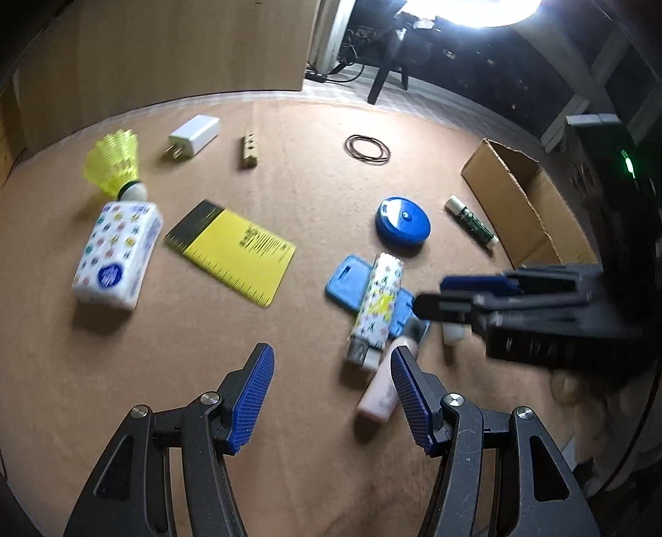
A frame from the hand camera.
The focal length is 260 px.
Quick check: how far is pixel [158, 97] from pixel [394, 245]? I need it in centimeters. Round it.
Just about 40 centimeters.

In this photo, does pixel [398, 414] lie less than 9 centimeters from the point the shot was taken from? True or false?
False.

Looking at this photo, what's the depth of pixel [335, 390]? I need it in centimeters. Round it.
Estimated at 15 centimeters.

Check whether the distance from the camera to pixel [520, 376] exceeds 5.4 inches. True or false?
True.

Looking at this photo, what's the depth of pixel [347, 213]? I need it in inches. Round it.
8 inches from the camera.

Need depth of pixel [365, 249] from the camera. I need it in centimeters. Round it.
Roughly 20 centimeters.

